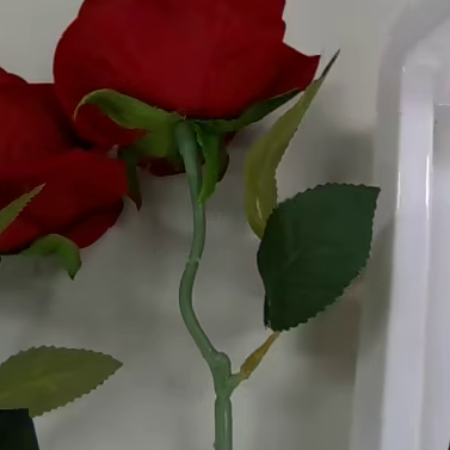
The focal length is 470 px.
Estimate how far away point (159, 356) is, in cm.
18.4
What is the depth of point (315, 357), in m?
0.182
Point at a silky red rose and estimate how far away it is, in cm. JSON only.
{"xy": [184, 25], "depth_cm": 14.7}
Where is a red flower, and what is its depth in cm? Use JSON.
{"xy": [2, 136], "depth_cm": 14.5}
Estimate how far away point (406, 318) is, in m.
0.155
